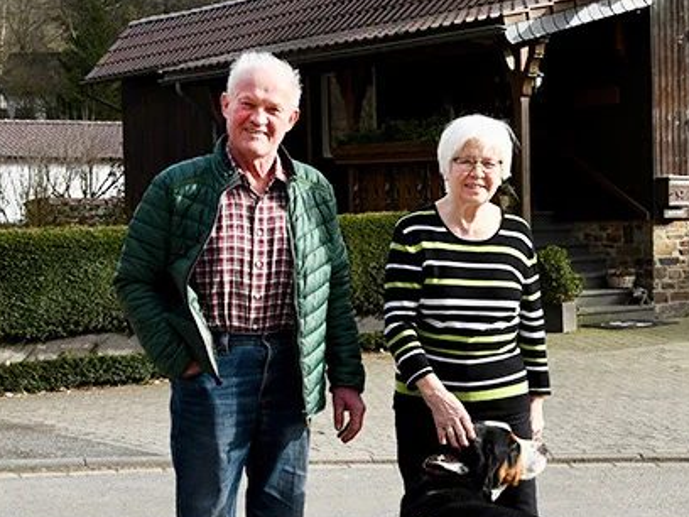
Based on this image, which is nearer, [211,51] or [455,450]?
[455,450]

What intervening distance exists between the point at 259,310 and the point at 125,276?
1.44 ft

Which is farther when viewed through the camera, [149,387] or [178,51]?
[178,51]

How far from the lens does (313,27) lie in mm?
23866

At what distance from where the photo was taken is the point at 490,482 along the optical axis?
4.50m

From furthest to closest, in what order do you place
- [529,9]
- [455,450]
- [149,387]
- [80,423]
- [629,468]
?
1. [529,9]
2. [149,387]
3. [80,423]
4. [629,468]
5. [455,450]

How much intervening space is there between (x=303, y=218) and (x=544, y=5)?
13.1 m

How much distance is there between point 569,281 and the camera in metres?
16.9

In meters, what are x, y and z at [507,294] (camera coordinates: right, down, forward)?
(0.52, 0.12, 4.81)

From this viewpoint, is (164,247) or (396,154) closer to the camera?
(164,247)

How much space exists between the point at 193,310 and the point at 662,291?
591 inches

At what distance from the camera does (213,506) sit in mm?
4741

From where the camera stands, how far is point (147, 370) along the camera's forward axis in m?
13.4

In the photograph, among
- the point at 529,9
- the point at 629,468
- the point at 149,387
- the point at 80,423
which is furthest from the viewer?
the point at 529,9

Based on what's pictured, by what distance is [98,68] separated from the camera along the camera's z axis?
96.7 ft

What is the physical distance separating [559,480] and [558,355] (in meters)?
6.35

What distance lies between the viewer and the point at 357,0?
23697 mm

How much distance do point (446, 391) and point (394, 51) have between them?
48.6 ft

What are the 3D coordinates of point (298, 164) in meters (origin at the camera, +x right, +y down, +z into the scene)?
(-0.16, -0.32, 5.12)

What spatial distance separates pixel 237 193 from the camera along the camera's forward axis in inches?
191

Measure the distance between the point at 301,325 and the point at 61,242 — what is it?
844 cm

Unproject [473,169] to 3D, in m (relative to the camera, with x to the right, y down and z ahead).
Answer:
(0.41, -0.28, 4.71)

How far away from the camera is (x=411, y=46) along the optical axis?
18.8 metres
